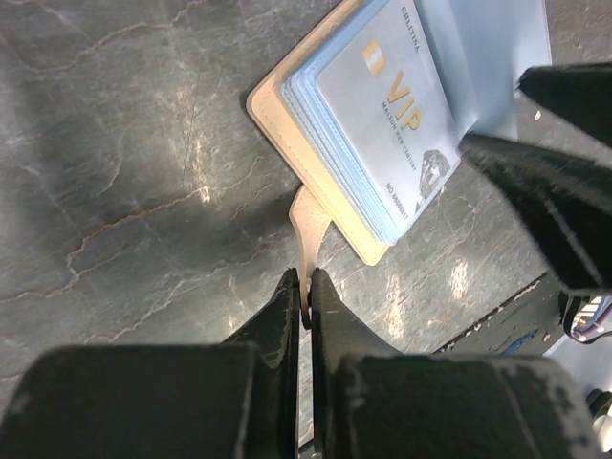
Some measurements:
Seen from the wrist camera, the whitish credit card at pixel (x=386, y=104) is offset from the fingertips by 3 centimetres to the right.
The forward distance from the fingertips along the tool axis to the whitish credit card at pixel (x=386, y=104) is 5 centimetres.
